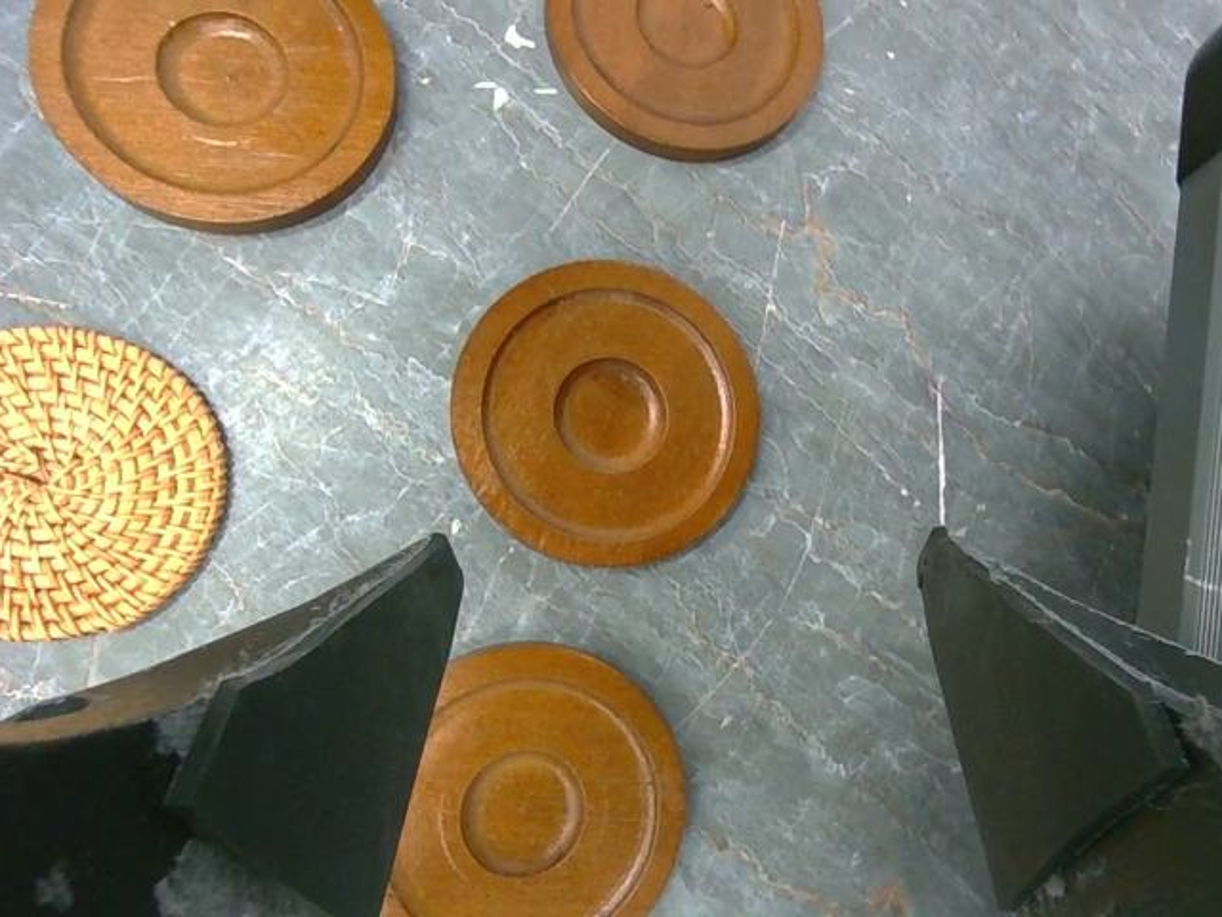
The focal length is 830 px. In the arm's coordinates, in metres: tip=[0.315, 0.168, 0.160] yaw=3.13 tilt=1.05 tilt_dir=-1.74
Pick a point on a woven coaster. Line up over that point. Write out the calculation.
Woven coaster: at (56, 440)
Spot straight below the gripper: (587, 565)
Offset right in the picture ≈ -0.165 m
Offset up in the picture ≈ 0.038 m
Picture right, in the arm's axes = (cos(yaw), sin(yaw)) = (cos(3.13), sin(3.13)) = (-1.000, 0.012)
Picture up, in the arm's axes = (-sin(yaw), cos(yaw)) = (-0.012, -1.000)
Move = offset right × picture right + offset up × picture up = -0.165 × (-1.000, 0.012) + 0.038 × (-0.012, -1.000) = (0.165, -0.040) m
Goal = tip + move = (0.315, 0.168) + (0.165, -0.040) = (0.480, 0.128) m
Length of the move = √(0.165² + (-0.040)²) = 0.170 m
Lined up to begin with (within 0.02 m)? 0.170 ≥ 0.02, so no
